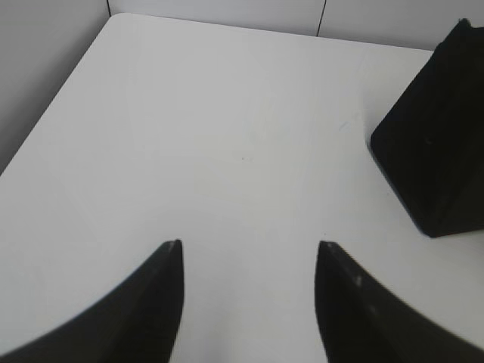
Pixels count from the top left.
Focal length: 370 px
Where's the bag located at <439, 151> relative to the claw, left or right?
Aligning the TCP with the bag located at <439, 151> requires a shift to the right.
What distance along the pointing axis separates the jaws from the bag located at <439, 151> in m?
The bag located at <439, 151> lies ahead of the gripper tips, along the gripper axis, by 0.278 meters.
